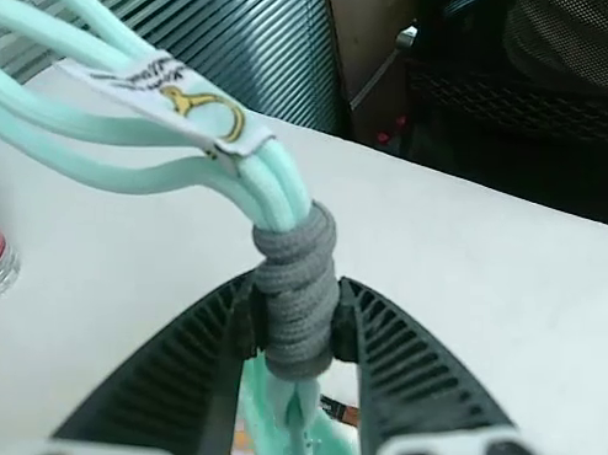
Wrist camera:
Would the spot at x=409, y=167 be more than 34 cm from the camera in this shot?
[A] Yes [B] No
[A] Yes
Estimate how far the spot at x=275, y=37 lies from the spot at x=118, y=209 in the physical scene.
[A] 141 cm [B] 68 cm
[B] 68 cm
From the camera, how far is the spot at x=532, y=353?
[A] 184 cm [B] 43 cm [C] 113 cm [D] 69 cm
[B] 43 cm
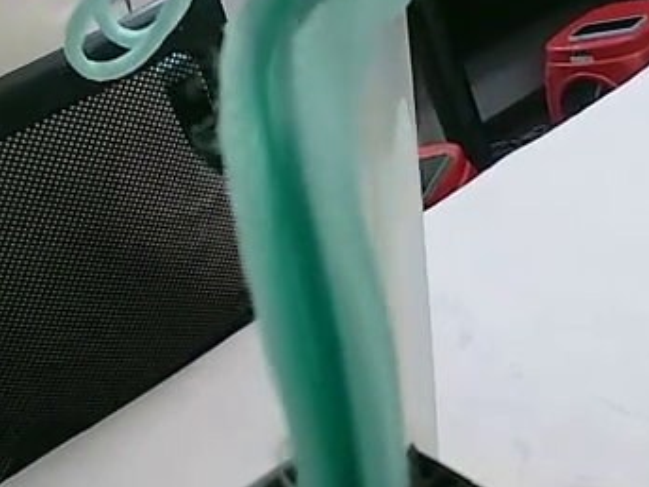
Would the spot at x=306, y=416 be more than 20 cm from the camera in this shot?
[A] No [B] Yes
[A] No
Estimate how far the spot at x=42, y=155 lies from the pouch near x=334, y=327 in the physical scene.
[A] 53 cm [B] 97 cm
[A] 53 cm
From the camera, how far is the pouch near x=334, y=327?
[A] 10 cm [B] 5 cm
[A] 10 cm
